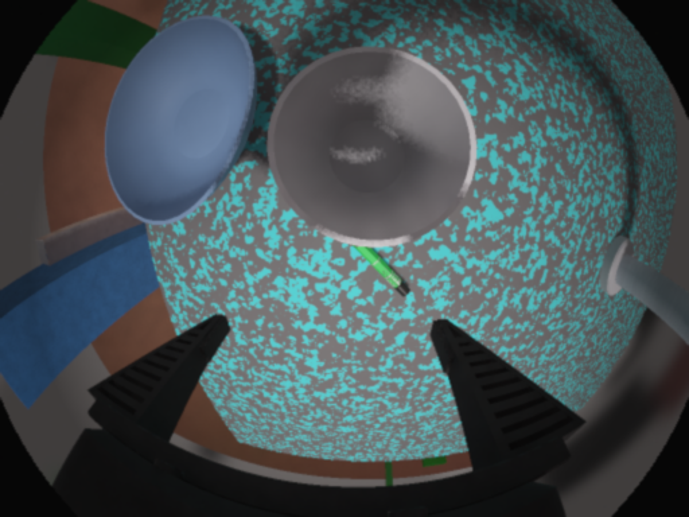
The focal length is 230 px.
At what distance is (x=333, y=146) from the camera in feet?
0.522

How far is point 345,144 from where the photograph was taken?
0.519 ft

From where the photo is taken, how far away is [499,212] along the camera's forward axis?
0.171 meters

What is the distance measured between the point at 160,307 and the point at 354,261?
79.86 inches

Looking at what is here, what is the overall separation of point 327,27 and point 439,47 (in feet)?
0.308

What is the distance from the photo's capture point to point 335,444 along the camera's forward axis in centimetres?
33.2

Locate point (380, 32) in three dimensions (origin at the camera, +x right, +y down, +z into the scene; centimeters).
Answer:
(2.9, -18.4, 12.2)

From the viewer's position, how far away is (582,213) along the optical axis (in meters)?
0.159

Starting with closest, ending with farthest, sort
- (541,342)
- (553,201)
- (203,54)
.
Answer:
(203,54)
(553,201)
(541,342)

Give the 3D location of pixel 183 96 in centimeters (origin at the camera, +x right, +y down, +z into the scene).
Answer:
(-15.1, -15.2, 14.0)

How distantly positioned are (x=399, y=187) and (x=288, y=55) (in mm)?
145

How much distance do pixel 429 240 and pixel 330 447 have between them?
0.421 meters

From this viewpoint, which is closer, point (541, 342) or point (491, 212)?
point (491, 212)

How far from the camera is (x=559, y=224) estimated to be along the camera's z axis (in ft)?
0.549

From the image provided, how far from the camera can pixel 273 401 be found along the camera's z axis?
28.5 centimetres

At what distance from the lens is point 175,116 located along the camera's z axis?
0.148m

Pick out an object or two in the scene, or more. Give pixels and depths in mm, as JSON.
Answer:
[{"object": "bowl", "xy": [180, 119], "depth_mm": 150}, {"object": "cup", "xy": [372, 147], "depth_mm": 158}]

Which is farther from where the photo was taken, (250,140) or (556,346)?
(556,346)
